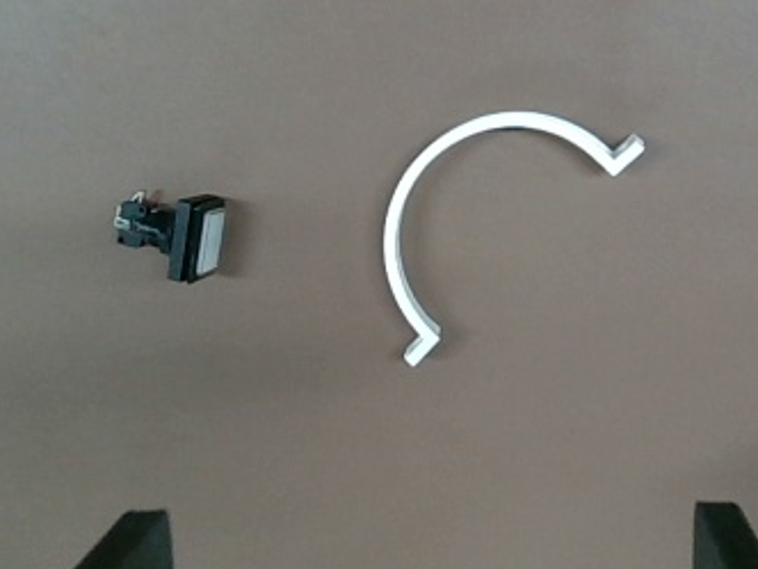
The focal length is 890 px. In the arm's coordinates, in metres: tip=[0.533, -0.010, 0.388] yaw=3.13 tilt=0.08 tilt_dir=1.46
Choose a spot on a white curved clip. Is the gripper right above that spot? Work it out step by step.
White curved clip: at (615, 158)
Going straight down, the gripper lands at: (482, 183)
Gap right in the image ≈ 0.081 m
Gap up in the image ≈ 0.017 m
Image right, in the arm's axes = (cos(yaw), sin(yaw)) = (cos(3.13), sin(3.13)) = (-1.000, 0.012)
Image up, in the arm's axes = (-sin(yaw), cos(yaw)) = (-0.012, -1.000)
Move = gap right · image right + gap up · image up = 0.081 · (-1.000, 0.012) + 0.017 · (-0.012, -1.000) = (-0.081, -0.016) m
Goal = tip + move = (0.533, -0.010) + (-0.081, -0.016) = (0.452, -0.026) m
Distance to move = √((-0.081)² + (-0.016)²) = 0.083 m
Lined up (within 0.02 m)? 0.083 ≥ 0.02, so no
